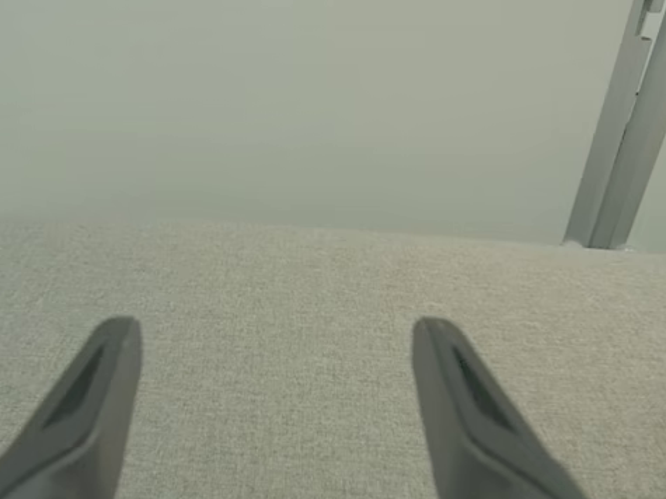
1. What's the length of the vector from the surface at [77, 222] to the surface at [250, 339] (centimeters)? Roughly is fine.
20 cm.
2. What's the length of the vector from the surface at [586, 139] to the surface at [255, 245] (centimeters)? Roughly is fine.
46 cm.
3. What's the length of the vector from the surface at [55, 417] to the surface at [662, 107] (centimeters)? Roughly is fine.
79 cm.
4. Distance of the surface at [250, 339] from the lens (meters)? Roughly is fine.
0.35 m.
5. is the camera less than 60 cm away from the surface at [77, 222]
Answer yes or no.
Yes.
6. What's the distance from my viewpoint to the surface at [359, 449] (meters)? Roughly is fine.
0.28 m.
